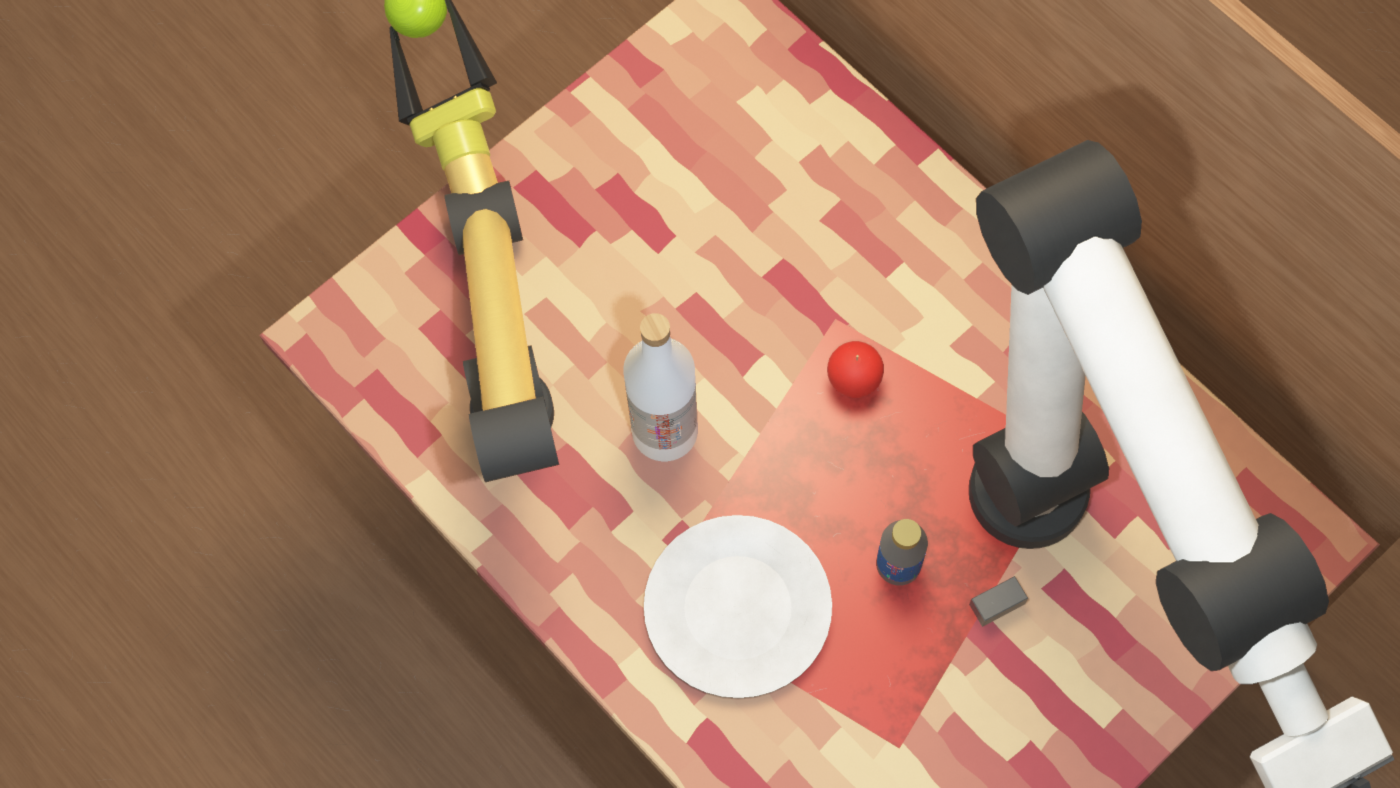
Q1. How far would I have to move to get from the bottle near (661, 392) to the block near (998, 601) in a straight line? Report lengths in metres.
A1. 0.44 m.

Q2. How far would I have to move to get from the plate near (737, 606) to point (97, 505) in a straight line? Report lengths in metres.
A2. 1.17 m.

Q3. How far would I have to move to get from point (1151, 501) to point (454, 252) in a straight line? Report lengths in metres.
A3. 0.97 m.

